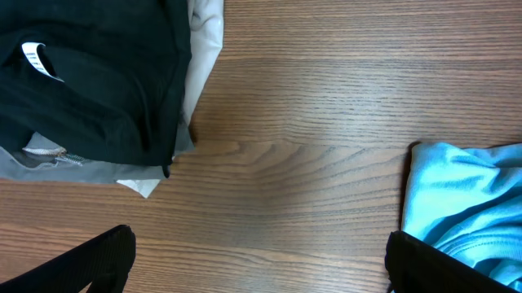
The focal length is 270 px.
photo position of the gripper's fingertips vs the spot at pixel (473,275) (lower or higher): higher
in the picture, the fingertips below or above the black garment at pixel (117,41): below
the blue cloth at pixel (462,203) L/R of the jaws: right
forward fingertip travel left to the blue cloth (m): 0.13
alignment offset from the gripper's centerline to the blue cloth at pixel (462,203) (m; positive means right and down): 0.19, 0.09
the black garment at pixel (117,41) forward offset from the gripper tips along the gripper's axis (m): 0.14
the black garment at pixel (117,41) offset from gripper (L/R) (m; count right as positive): -0.11
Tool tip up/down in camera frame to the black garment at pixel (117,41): up
